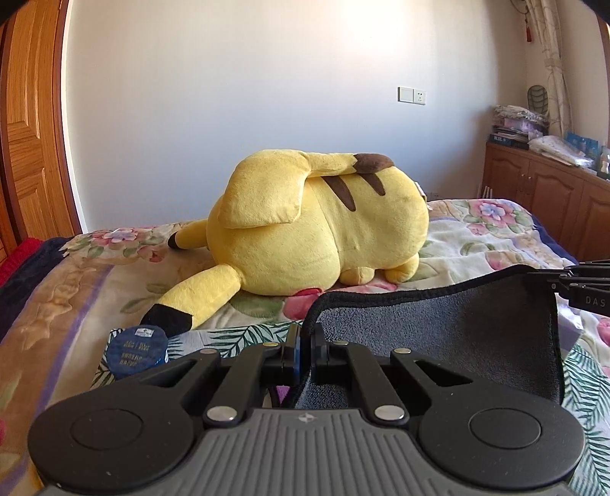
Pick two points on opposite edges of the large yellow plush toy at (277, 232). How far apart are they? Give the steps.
Actual span ≈ 22.2 cm
Endpoints: (260, 151), (291, 295)
Span in the image = √((291 - 260)² + (295 - 151)²) = 147 px
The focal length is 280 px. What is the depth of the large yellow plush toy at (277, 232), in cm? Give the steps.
Depth = focal length × actual span / span in the image = 280 × 22.2 / 147 = 42.3 cm
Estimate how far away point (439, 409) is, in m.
0.058
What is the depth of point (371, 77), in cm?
117.2
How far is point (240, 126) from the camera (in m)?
1.220
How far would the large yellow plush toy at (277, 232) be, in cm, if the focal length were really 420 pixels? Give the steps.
Depth = focal length × actual span / span in the image = 420 × 22.2 / 147 = 63.4 cm
